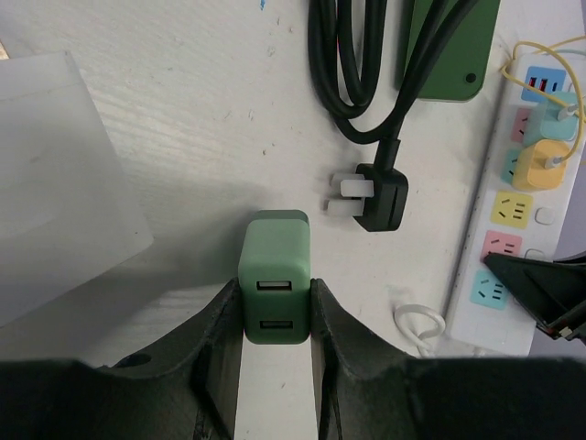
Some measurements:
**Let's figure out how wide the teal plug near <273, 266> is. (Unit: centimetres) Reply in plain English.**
Roughly 2.5 centimetres.

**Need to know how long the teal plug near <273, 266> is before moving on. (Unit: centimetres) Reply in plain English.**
Best guess, 5.3 centimetres.

